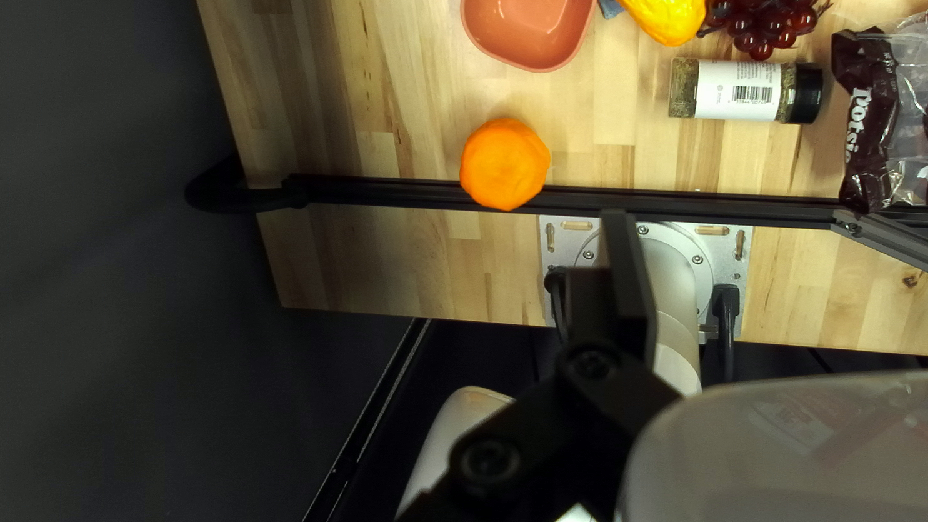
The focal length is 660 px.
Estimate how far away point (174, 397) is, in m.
0.594
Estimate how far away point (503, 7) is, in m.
0.502
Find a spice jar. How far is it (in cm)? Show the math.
Pixel: (722, 90)
Edge pixels: (670, 87), (822, 94)
Size in pixels = √((822 − 670)² + (94 − 87)²) = 152 px
Physical size ≈ 10.6 cm
Distance = focal length × physical size ÷ size in pixels = 660 × 10.6 ÷ 152 = 46.0 cm
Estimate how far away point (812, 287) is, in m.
0.595
